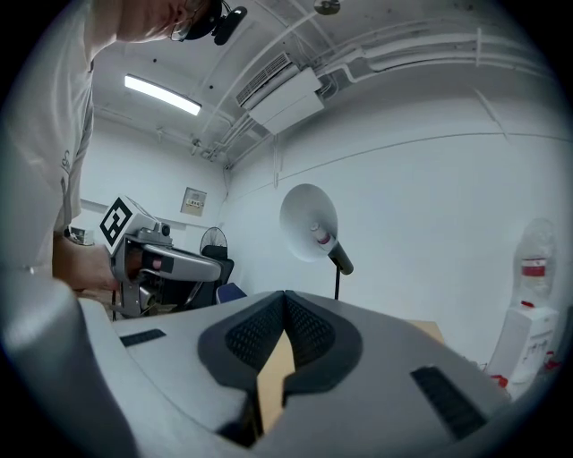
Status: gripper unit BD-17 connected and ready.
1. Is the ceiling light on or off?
On
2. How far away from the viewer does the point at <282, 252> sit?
1.52 m
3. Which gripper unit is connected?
The connected gripper unit is BD-17.
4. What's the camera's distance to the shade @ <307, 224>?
0.30 m
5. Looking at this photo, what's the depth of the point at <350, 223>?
1.09 m
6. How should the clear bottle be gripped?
Hold it gently around the middle so the thin plastic doesn't crumple.
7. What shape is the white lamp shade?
It is a wide, flared cone with a round opening.
